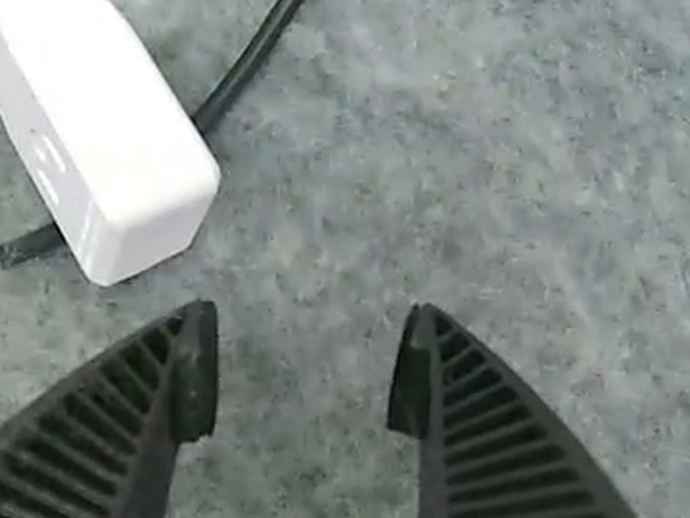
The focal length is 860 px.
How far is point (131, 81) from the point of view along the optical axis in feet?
0.447

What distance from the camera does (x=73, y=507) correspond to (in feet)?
0.290

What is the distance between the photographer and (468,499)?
0.093m

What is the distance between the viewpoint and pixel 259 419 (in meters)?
0.165

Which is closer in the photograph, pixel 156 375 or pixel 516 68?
pixel 156 375

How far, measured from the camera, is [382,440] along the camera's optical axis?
0.574 ft

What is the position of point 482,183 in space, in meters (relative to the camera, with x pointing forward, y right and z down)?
(0.200, 0.031, -0.017)

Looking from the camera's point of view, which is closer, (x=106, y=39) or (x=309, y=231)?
(x=106, y=39)

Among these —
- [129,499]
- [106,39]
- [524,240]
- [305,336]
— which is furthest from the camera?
[524,240]

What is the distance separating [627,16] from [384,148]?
91 mm

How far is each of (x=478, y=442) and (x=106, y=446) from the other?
4.2 centimetres

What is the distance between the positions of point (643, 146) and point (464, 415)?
0.466 feet

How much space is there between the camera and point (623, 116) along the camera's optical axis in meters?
0.225

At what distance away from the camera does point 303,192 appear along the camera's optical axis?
180 millimetres

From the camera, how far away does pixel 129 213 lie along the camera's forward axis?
0.424ft

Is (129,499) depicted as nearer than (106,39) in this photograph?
Yes

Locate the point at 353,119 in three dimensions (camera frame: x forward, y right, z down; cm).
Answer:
(18.9, 0.2, -3.1)

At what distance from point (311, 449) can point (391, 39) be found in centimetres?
9.4

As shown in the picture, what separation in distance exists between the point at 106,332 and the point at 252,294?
2.9 centimetres

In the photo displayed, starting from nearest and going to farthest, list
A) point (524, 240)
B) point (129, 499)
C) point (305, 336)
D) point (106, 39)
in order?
point (129, 499)
point (106, 39)
point (305, 336)
point (524, 240)

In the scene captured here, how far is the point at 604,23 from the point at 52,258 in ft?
0.514

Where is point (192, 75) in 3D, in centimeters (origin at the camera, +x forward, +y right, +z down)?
(17.4, -3.1, -3.8)

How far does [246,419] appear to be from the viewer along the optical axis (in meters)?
0.164
